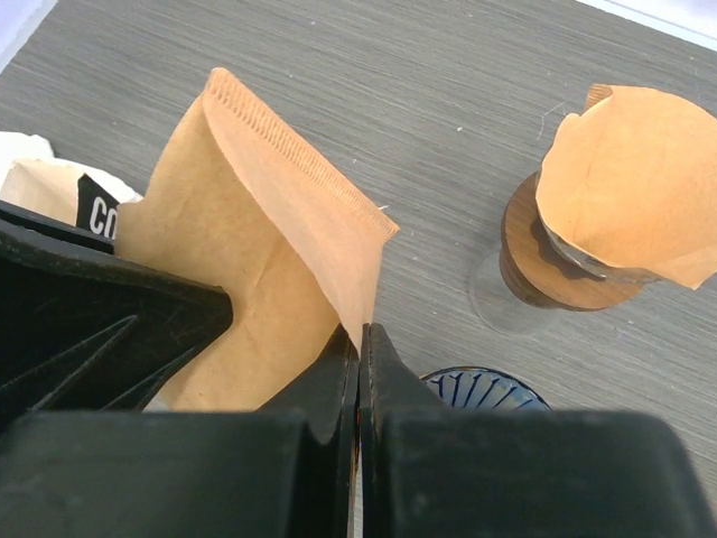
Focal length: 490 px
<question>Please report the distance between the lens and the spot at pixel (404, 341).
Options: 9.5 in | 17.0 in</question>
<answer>17.0 in</answer>
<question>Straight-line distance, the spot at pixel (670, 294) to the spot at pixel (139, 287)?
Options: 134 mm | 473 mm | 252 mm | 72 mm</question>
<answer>473 mm</answer>
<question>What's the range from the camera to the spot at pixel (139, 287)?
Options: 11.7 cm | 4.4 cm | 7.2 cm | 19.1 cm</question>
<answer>11.7 cm</answer>
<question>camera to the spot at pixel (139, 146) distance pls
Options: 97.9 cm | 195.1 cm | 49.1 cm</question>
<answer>49.1 cm</answer>
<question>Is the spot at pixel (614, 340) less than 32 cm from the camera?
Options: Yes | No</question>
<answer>No</answer>
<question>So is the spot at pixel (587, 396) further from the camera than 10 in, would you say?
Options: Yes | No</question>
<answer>Yes</answer>
